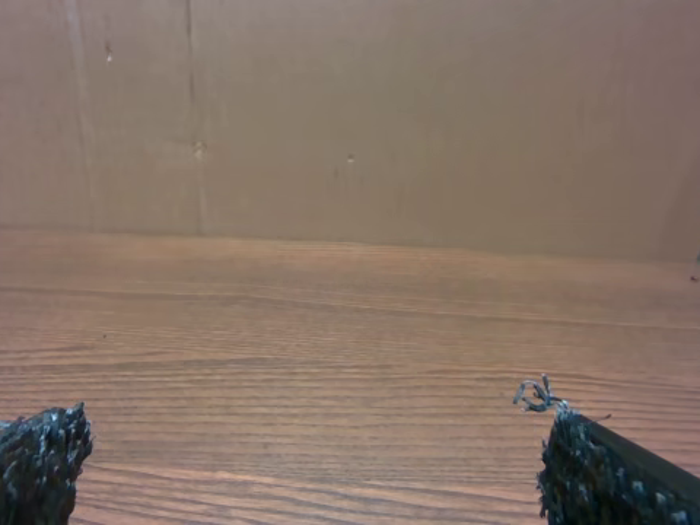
> Say the depth of the small frayed tuft at pixel (535, 394). Answer in cm. Leave out the unit.
38.7
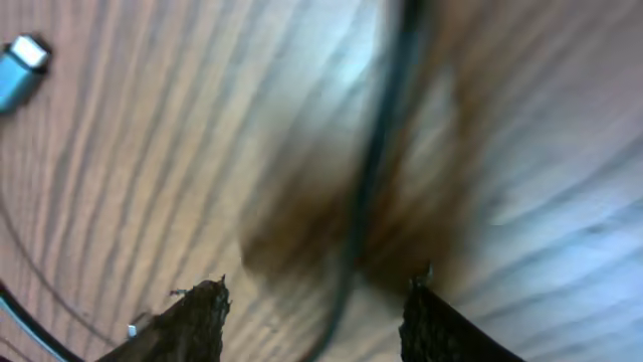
> Say the depth of point (616, 259). Answer in cm. Leave out the unit.
7.3
